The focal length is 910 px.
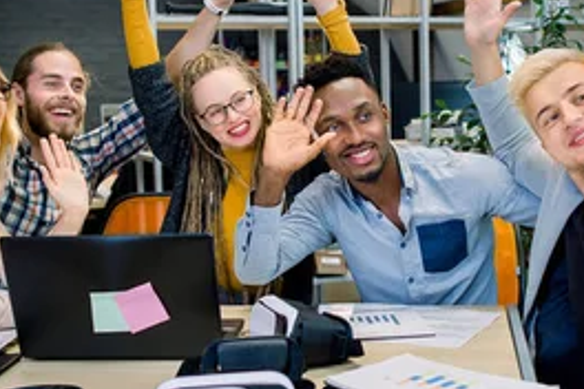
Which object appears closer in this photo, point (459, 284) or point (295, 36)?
point (459, 284)

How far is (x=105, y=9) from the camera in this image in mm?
10424

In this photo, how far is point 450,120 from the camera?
4.16 m

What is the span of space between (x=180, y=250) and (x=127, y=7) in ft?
4.46

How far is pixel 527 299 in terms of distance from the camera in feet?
6.38

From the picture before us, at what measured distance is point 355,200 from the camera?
2.27 meters

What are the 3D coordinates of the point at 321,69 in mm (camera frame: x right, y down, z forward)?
(76, -312, 2283)

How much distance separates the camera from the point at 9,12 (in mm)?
10264

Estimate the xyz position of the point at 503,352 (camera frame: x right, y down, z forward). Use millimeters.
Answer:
(411, 307, 1755)

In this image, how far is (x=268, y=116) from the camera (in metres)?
2.46

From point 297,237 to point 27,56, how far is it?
1.20 meters

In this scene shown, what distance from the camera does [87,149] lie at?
3.01 m

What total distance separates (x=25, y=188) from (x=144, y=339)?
3.22 feet

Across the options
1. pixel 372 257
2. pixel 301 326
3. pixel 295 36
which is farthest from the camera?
pixel 295 36

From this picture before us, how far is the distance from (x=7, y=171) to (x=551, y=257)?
1.29 metres

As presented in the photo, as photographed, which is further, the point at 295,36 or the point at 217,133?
the point at 295,36

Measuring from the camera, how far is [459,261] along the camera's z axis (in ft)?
7.31

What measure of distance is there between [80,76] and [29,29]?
789 cm

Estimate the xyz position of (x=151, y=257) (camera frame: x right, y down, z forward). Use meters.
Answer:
(-0.26, 0.12, 1.70)

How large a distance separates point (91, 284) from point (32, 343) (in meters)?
0.19

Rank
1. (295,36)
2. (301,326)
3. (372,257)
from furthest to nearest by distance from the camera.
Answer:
1. (295,36)
2. (372,257)
3. (301,326)

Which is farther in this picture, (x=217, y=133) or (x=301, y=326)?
(x=217, y=133)

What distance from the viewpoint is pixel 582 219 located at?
6.08 ft
